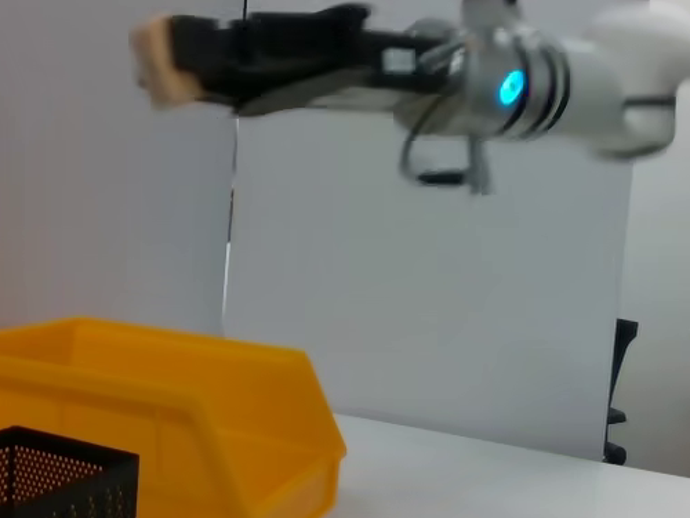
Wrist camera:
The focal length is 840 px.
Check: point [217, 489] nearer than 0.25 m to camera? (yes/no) no
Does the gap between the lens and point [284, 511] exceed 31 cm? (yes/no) yes
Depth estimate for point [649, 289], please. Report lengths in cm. 260.0 cm
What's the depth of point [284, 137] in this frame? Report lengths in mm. 894 mm
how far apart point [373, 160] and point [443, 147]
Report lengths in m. 0.074 m
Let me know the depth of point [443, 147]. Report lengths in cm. 84.3 cm
